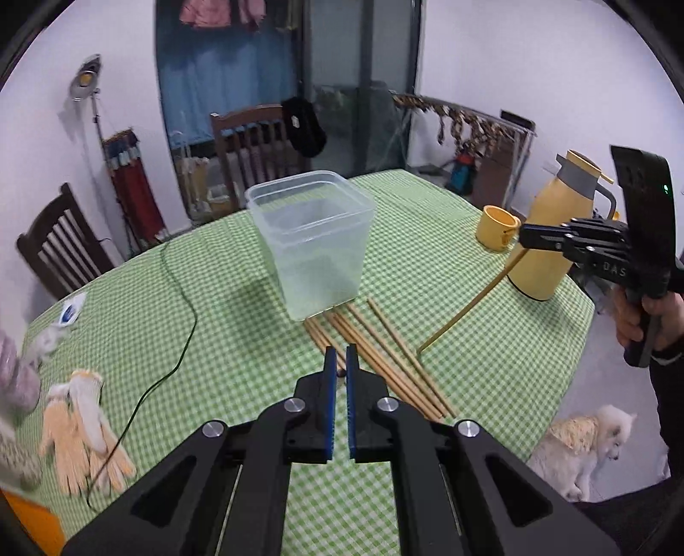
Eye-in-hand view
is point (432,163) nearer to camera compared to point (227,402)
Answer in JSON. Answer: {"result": false}
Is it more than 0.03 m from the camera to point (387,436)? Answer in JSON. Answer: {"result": true}
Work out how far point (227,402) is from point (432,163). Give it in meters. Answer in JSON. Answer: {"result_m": 3.20}
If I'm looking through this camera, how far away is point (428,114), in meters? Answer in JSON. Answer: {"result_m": 2.25}
